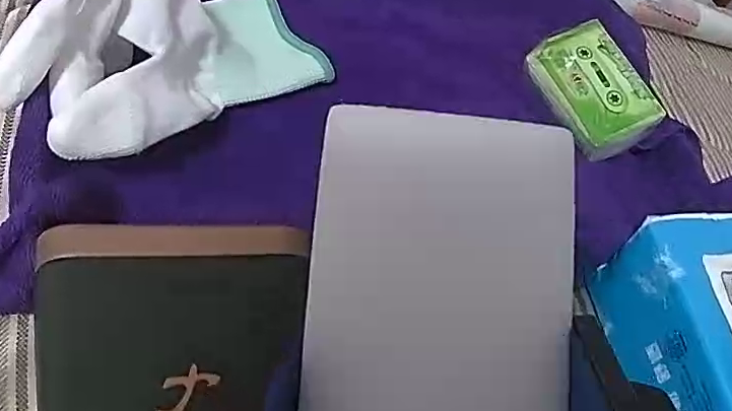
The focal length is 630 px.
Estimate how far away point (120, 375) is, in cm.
12.6
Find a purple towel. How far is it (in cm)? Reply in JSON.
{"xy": [401, 36], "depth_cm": 34.1}
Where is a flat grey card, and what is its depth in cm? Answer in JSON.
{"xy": [444, 319], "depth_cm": 10.8}
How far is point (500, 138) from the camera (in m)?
0.120
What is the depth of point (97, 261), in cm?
14.0
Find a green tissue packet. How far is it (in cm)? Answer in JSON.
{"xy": [594, 86], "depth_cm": 33.7}
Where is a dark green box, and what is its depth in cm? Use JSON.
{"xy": [137, 370], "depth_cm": 12.8}
